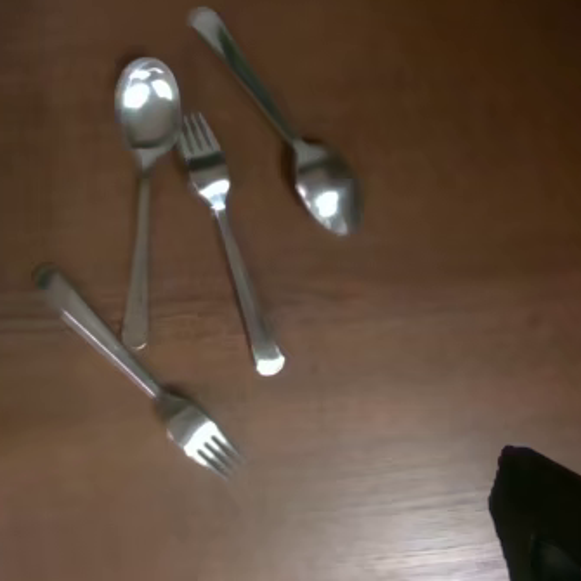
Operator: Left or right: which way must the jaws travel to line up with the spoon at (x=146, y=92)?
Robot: left
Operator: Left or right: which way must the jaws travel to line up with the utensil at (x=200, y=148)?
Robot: left
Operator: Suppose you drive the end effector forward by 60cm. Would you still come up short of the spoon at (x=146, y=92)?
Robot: nope
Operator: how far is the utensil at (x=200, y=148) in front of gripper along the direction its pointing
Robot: 33.7cm
